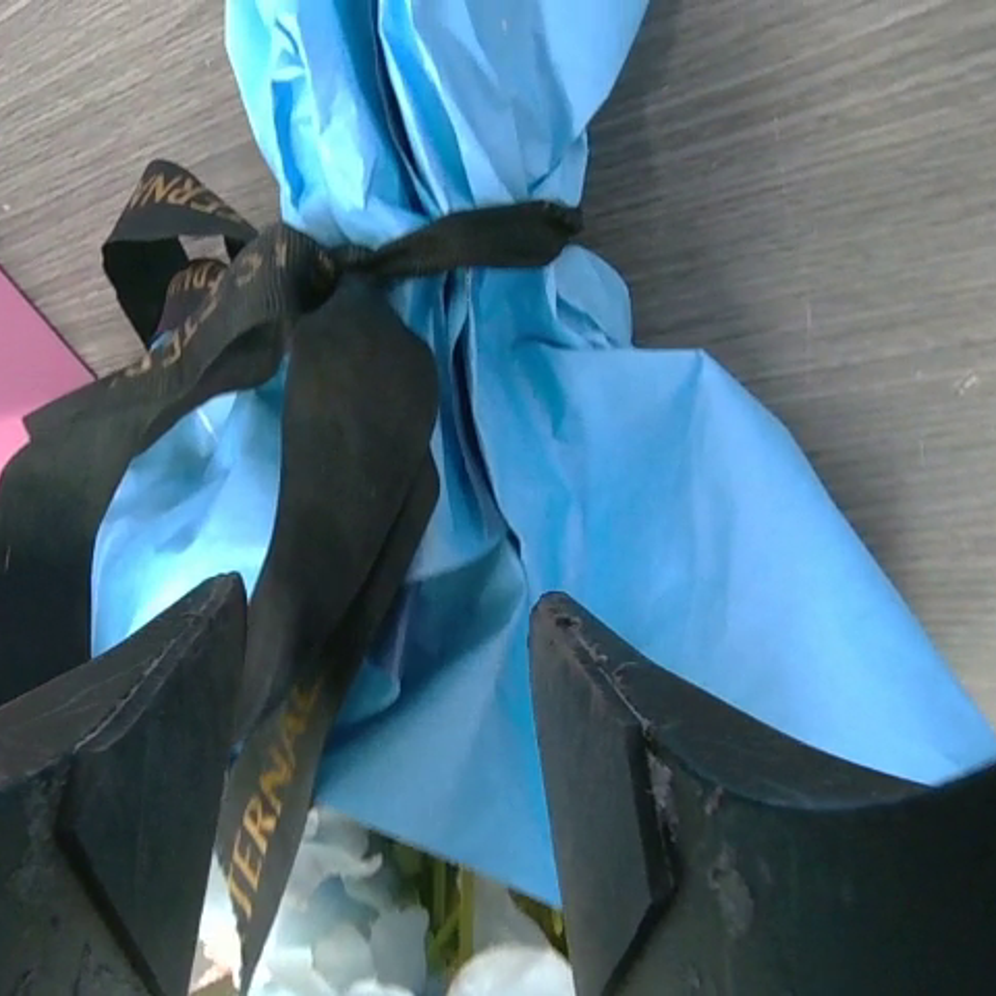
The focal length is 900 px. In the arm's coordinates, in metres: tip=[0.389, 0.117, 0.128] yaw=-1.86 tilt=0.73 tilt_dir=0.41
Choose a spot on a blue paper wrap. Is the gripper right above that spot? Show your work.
Blue paper wrap: pixel (638, 499)
Where the gripper would land: (383, 602)
Gap right in the picture ≈ 0.028 m
Gap up in the picture ≈ 0.008 m
Picture right, in the arm's axes = (cos(yaw), sin(yaw)) = (cos(-1.86), sin(-1.86)) = (-0.285, -0.958)
Picture up, in the arm's axes = (-sin(yaw), cos(yaw)) = (0.958, -0.285)
Move = gap right * picture right + gap up * picture up = 0.028 * (-0.285, -0.958) + 0.008 * (0.958, -0.285) = (0.000, -0.029) m
Target = tip + move = (0.389, 0.117) + (0.000, -0.029) = (0.389, 0.088) m
Distance to move = sqrt(0.000^2 + (-0.029)^2) = 0.029 m
Lined up (within 0.02 m)? 0.029 >= 0.02, so no
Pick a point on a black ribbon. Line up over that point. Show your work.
Black ribbon: pixel (258, 310)
Where the gripper would land: (383, 602)
Gap right in the picture ≈ -0.031 m
Gap up in the picture ≈ 0.045 m
Picture right, in the arm's axes = (cos(yaw), sin(yaw)) = (cos(-1.86), sin(-1.86)) = (-0.285, -0.958)
Picture up, in the arm's axes = (-sin(yaw), cos(yaw)) = (0.958, -0.285)
Move = gap right * picture right + gap up * picture up = -0.031 * (-0.285, -0.958) + 0.045 * (0.958, -0.285) = (0.052, 0.017) m
Target = tip + move = (0.389, 0.117) + (0.052, 0.017) = (0.441, 0.134) m
Distance to move = sqrt(0.052^2 + 0.017^2) = 0.055 m
Lined up to begin with (within 0.02 m)? 0.055 >= 0.02, so no
